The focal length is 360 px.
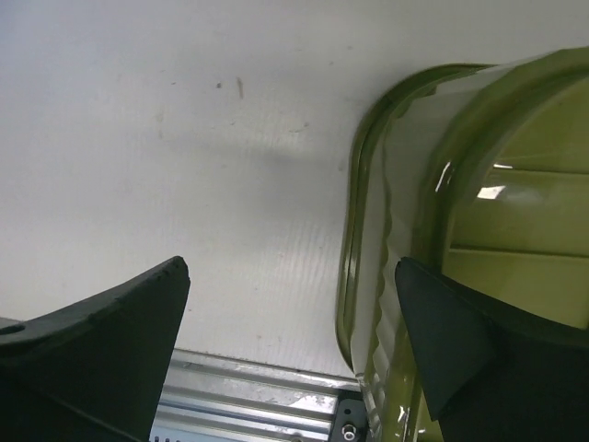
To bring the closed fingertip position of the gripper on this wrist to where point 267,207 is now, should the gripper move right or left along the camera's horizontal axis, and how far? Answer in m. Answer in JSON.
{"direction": "left", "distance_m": 0.022}

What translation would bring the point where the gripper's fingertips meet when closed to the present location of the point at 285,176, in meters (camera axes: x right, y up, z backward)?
(-0.007, 0.055, -0.136)

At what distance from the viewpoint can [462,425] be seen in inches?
3.69

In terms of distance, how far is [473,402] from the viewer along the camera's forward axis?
0.087m

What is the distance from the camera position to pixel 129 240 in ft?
1.008

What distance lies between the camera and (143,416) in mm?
106

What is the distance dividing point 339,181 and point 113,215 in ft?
0.630

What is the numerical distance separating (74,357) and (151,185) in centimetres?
24.1

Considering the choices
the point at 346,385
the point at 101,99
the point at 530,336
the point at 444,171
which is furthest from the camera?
the point at 346,385

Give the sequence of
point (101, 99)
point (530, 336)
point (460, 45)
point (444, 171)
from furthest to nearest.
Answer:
point (101, 99), point (460, 45), point (444, 171), point (530, 336)

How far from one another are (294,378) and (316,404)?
0.035 meters

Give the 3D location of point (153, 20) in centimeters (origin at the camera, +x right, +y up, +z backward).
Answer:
(-10.7, 15.2, -26.6)

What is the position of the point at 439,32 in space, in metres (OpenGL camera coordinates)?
(0.103, 0.137, -0.255)

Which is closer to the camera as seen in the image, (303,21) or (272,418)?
(303,21)

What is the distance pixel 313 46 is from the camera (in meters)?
0.263

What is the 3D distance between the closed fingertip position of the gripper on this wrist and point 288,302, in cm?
16.9

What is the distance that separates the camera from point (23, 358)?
6.0 cm

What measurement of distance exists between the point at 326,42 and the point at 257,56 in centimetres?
5.2

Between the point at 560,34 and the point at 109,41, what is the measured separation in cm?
33.0

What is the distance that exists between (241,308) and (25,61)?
0.865 feet

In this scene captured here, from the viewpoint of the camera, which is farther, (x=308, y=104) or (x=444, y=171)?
(x=308, y=104)

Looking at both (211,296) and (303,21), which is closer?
(303,21)

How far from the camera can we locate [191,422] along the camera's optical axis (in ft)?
1.147

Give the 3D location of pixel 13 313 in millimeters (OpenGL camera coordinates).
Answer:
(-265, -84, -332)

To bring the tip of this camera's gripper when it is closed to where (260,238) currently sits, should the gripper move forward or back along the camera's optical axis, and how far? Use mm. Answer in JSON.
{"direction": "forward", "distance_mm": 150}

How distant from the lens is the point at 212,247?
303 millimetres

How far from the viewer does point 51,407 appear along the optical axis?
0.221ft
